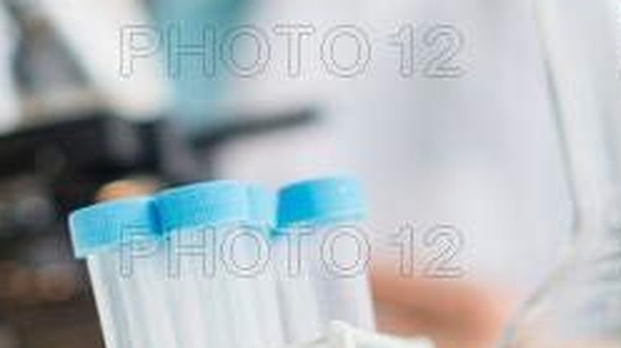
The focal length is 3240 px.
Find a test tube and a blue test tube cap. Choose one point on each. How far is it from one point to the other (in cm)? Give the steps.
Test tube: pixel (344, 299), depth ≈ 79.7 cm
Blue test tube cap: pixel (204, 206), depth ≈ 75.2 cm
Difference across the image ≈ 4.0 cm
Depth difference = 79.7 - 75.2 = 4.5 cm
Straight-line distance = √(difference across the image² + depth difference²) = √(4.0² + 4.5²) = 6.0 cm
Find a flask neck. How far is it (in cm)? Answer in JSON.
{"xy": [597, 96], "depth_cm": 84.2}
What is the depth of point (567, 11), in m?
0.85
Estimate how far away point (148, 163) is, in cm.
98.5
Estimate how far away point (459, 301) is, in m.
1.26
